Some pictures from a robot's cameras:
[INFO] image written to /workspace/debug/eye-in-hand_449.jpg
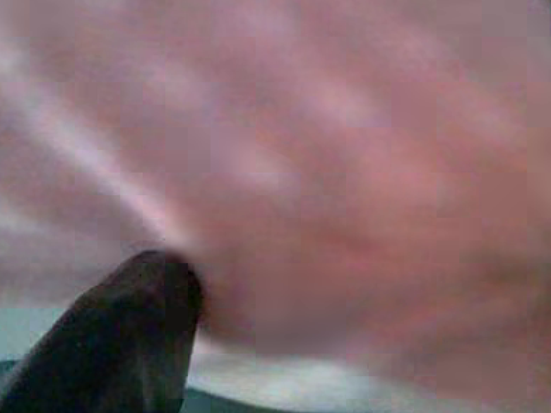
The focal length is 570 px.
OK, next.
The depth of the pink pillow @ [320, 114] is 0.10 m.
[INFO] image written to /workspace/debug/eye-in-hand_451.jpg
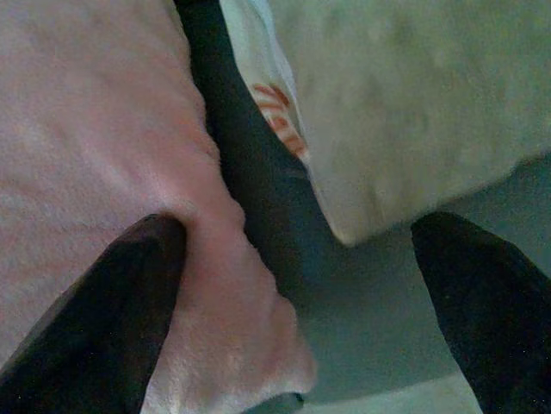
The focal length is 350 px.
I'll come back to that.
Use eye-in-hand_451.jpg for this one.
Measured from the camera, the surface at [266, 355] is 0.10 m away.
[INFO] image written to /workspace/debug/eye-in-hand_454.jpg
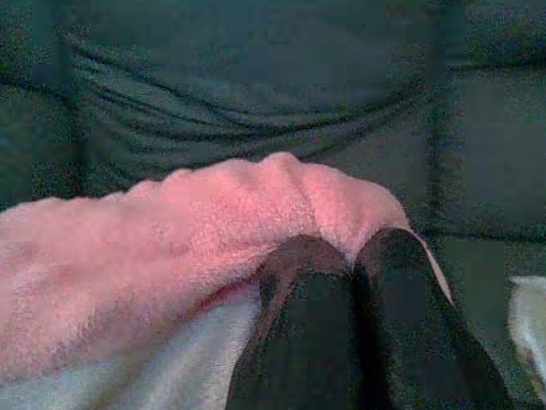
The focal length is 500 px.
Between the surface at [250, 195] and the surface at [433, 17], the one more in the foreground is the surface at [250, 195].
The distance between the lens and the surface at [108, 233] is 0.11 m.
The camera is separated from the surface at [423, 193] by 0.65 m.
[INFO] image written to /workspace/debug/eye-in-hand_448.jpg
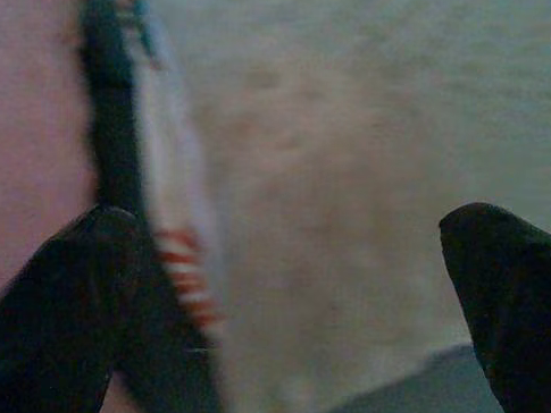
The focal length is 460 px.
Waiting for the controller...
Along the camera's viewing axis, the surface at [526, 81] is 0.17 m out.
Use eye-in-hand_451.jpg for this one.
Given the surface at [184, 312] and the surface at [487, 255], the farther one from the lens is the surface at [184, 312].
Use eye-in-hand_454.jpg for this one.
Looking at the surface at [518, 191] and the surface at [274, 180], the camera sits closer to the surface at [274, 180].
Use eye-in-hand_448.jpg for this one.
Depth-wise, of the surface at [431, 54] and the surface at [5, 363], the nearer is the surface at [5, 363].
